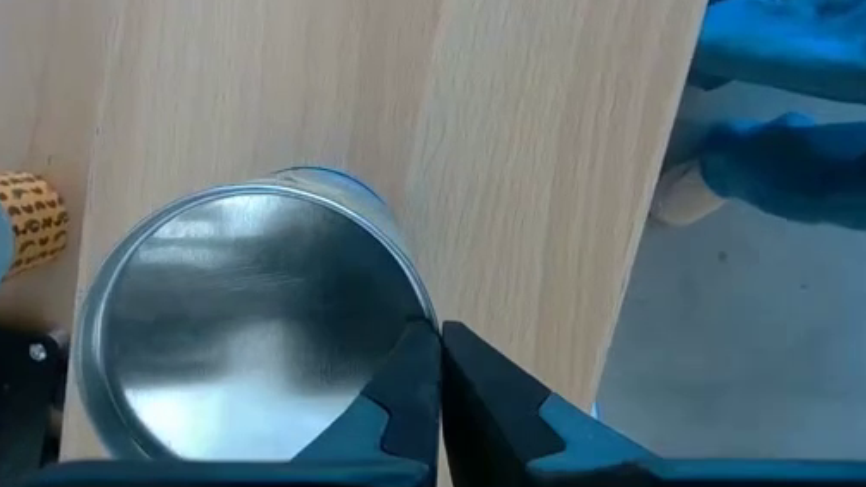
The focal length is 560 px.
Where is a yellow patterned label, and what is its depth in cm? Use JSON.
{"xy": [33, 222], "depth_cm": 30.7}
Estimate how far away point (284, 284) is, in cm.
12.2
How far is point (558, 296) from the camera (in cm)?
20.6
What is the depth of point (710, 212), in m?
1.14
